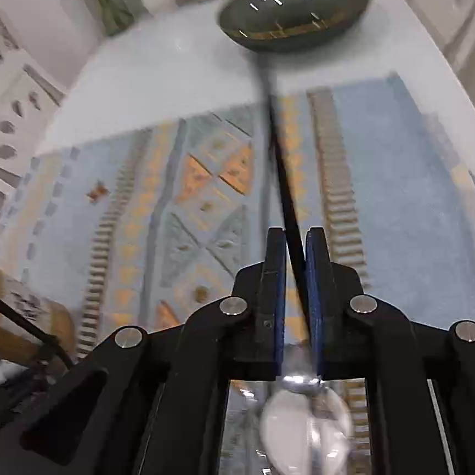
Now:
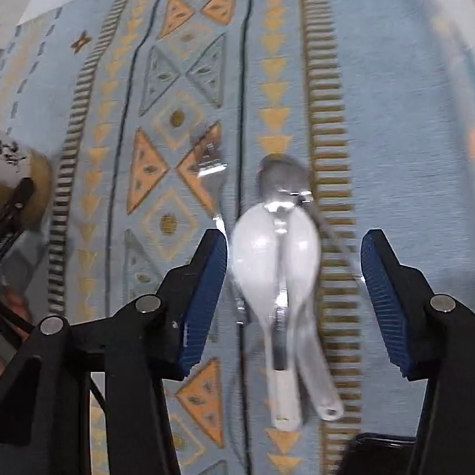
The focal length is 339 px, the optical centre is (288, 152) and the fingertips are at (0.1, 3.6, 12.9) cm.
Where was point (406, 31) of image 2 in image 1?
[426, 190]
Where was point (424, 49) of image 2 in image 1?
[446, 208]
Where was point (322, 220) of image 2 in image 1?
[349, 397]
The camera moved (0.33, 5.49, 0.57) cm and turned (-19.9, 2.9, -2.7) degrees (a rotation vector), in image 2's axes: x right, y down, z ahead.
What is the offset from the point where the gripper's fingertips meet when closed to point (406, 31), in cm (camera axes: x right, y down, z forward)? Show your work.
Match in image 1: (426, 190)
Lens distortion: too large to triangulate
Depth ≈ 29.7 cm
Right of the camera ≈ 11.4 cm
Down from the camera ≈ -11.7 cm
Offset = (right, down, depth) - fingertips = (11.4, -11.7, 29.7) - (0.1, 3.6, 12.9) = (11.3, -15.3, 16.8) cm
Between the fingers? no
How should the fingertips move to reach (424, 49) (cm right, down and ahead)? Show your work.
Match in image 1: (446, 208)
Lens distortion: too large to triangulate
Depth ≈ 28.5 cm
Right of the camera ≈ 12.7 cm
Down from the camera ≈ -9.6 cm
Offset = (right, down, depth) - fingertips = (12.7, -9.6, 28.5) - (0.1, 3.6, 12.9) = (12.6, -13.2, 15.6) cm
Between the fingers? no
